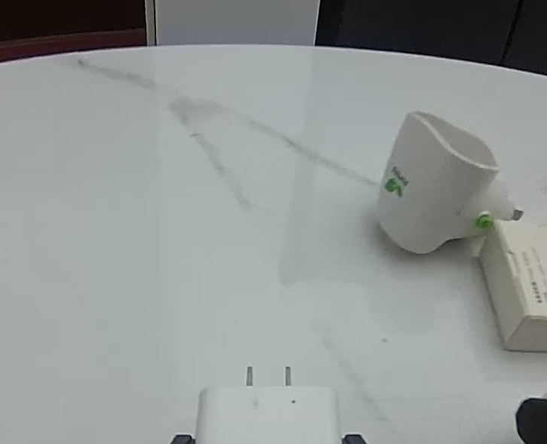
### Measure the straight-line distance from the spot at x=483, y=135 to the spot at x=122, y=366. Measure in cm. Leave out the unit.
27.5

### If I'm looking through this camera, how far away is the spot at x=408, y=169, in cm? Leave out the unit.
24.3

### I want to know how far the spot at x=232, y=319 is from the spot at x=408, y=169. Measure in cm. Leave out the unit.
10.0

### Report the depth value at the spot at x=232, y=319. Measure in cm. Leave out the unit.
23.1

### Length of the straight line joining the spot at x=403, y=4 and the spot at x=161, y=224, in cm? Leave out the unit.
105.3

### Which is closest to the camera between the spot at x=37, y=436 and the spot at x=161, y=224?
spot at x=37, y=436

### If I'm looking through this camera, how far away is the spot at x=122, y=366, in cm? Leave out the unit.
20.9

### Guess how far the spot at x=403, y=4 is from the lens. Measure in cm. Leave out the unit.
114.7

